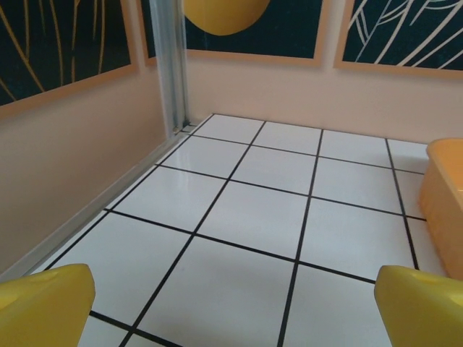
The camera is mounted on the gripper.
lateral offset of the orange tub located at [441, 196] from the gripper fingers? [m] Reply in plain English.
Roughly 0.185m to the right for the orange tub.
How far off is the orange tub from whoever took this picture? [m] Reply in plain English.
Approximately 0.251m.
